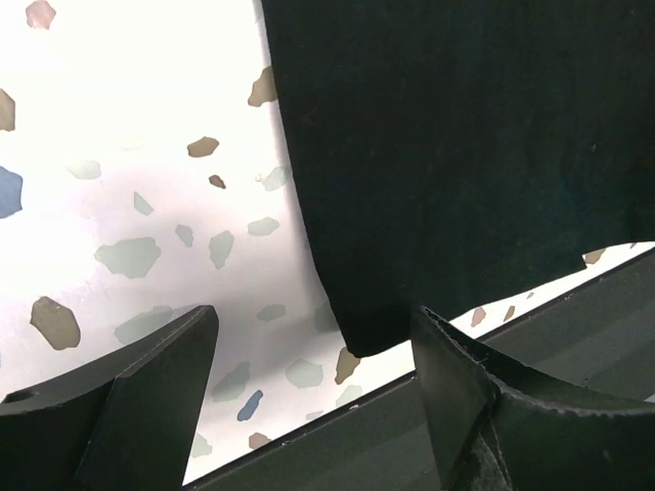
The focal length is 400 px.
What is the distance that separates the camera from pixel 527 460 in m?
0.06

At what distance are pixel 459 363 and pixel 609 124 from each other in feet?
0.54

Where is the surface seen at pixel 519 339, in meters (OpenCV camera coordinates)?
(0.099, 0.048, 0.212)

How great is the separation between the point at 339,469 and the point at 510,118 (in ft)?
0.59

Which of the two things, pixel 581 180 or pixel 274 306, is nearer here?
pixel 274 306

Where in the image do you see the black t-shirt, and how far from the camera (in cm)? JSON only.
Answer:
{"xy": [461, 153], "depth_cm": 16.5}

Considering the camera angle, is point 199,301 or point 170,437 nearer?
point 170,437

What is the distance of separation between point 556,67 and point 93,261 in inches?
7.74

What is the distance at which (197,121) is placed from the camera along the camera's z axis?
13.0 centimetres

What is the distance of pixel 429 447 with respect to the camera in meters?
0.21

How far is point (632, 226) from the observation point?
0.21m

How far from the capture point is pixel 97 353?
0.462ft

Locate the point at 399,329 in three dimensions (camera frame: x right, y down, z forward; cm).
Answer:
(3.0, 3.7, 18.0)

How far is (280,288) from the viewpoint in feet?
0.52

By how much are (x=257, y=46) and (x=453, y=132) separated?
82 millimetres

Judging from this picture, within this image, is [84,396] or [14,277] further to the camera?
[14,277]

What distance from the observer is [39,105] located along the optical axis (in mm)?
114

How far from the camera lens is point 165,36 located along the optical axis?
12.0 centimetres
